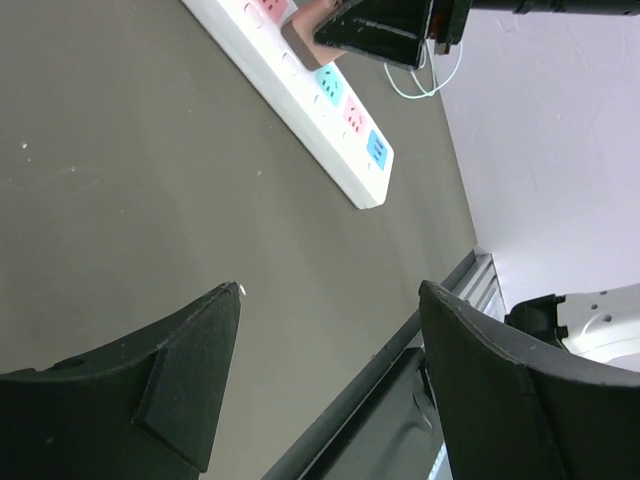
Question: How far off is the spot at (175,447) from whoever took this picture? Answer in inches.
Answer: 3.5 in.

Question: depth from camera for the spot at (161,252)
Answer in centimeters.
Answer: 22.3 cm.

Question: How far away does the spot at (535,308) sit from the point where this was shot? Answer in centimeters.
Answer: 45.3 cm.

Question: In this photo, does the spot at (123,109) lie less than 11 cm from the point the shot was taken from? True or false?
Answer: False.

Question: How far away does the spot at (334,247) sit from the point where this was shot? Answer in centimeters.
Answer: 35.9 cm.

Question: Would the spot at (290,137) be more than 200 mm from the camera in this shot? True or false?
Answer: True.

